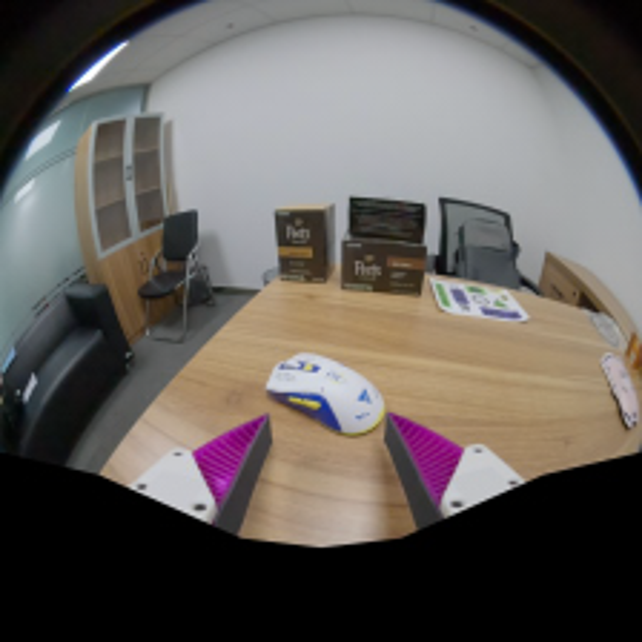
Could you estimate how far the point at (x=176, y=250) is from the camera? Around 166 centimetres
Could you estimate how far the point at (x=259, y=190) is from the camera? Around 161 centimetres
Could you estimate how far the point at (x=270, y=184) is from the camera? Around 157 centimetres
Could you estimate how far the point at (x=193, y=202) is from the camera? Around 178 centimetres
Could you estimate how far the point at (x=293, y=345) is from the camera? Around 33 centimetres
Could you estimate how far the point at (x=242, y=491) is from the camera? Around 8 centimetres
